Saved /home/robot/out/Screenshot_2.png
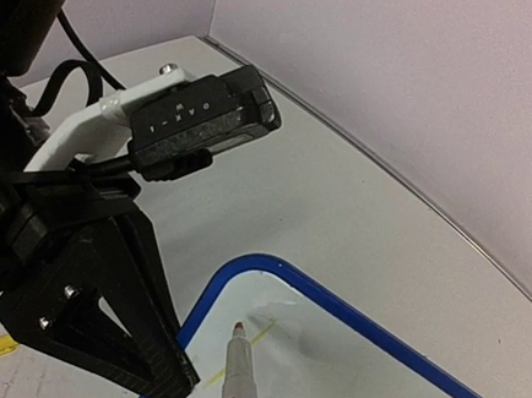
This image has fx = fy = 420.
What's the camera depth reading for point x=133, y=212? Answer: 174 millimeters
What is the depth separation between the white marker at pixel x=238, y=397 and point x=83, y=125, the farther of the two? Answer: 42 millimeters
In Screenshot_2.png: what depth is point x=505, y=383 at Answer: 368 millimeters
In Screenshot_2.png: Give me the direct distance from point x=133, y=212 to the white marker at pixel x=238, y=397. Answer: 100 millimeters
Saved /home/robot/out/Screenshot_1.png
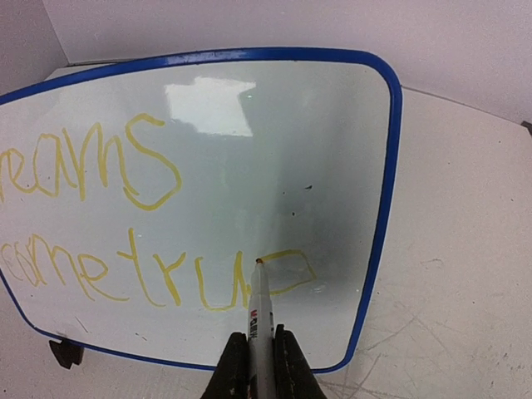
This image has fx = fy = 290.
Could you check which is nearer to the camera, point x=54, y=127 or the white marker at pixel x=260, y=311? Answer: the white marker at pixel x=260, y=311
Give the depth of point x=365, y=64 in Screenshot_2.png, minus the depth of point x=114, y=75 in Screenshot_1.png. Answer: 435 millimeters
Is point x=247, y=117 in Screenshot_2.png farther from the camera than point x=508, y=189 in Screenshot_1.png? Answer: no
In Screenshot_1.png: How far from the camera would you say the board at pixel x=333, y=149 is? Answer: 126 millimeters
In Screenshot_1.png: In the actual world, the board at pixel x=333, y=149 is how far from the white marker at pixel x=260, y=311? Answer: 77 millimeters
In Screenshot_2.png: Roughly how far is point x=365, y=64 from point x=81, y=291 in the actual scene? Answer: 505 millimeters
